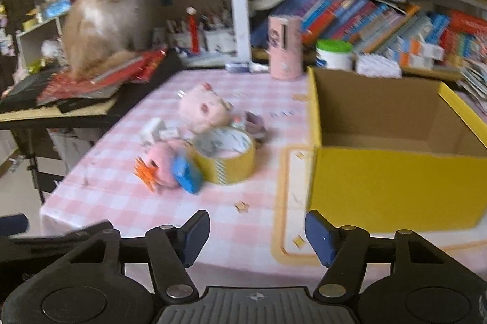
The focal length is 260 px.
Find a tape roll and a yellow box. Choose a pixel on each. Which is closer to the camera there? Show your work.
Tape roll: at (221, 169), depth ≈ 33.1 cm
Yellow box: at (404, 156), depth ≈ 19.7 cm
Depths: 19.7 < 33.1
Closer to the camera: yellow box
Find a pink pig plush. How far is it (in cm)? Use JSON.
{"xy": [204, 110], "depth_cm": 38.0}
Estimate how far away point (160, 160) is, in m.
0.327
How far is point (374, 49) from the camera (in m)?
0.686
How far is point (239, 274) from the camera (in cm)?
24.9
